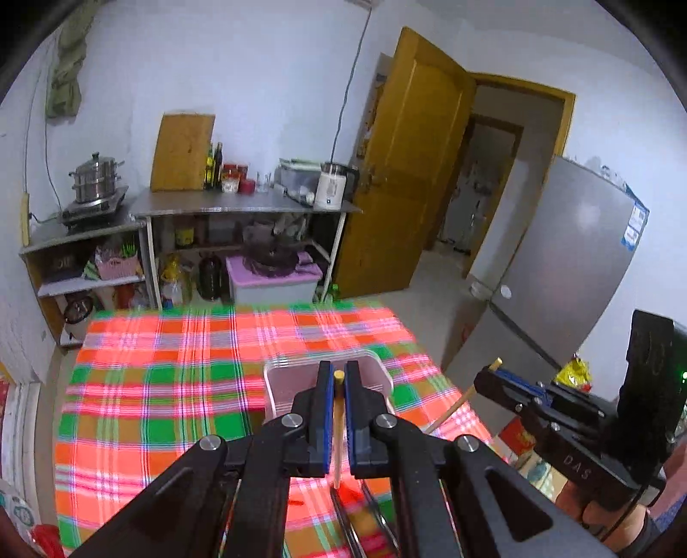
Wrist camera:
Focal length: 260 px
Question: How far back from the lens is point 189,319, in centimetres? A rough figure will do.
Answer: That's 50 centimetres.

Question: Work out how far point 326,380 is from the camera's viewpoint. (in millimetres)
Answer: 103 millimetres.

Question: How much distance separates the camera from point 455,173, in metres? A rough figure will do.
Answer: That's 2.94 metres.

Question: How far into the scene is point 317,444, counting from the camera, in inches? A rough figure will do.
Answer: Looks like 3 inches.

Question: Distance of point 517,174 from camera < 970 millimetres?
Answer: No

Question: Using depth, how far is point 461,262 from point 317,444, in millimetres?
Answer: 3823 millimetres or so.

